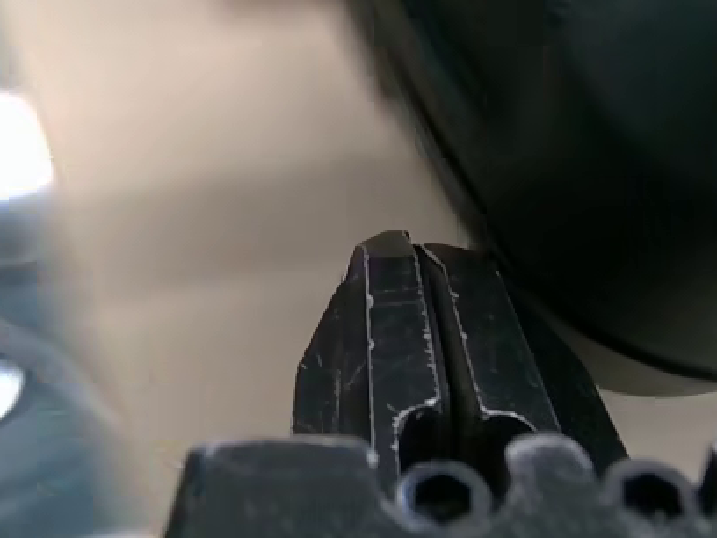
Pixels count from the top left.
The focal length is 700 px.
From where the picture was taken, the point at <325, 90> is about 12.9 centimetres away.
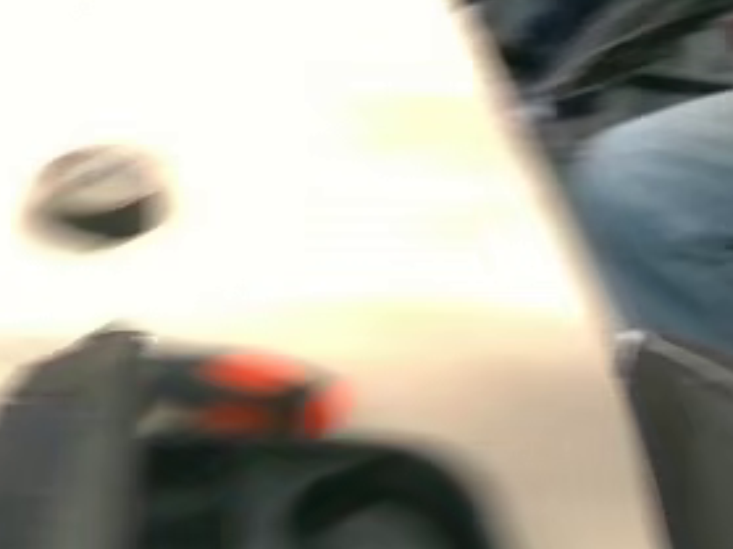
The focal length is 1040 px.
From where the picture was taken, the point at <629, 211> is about 103.0 centimetres away.
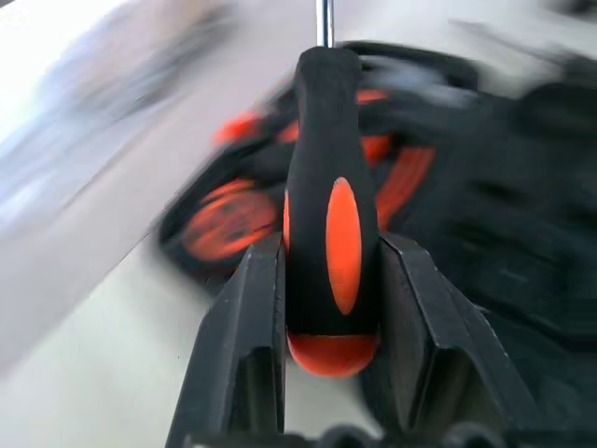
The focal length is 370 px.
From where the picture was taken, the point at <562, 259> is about 17.6 centimetres away.
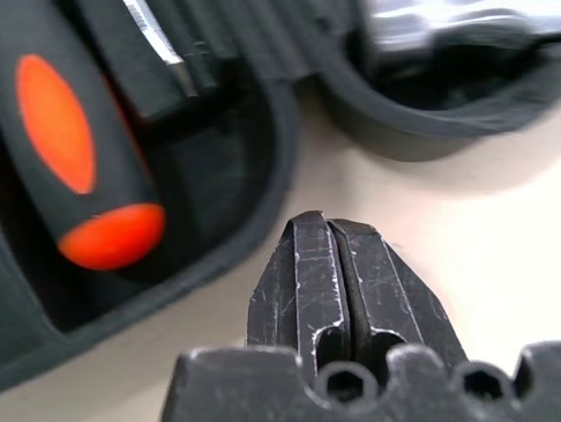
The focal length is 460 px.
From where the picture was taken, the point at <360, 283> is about 7.0 centimetres away.
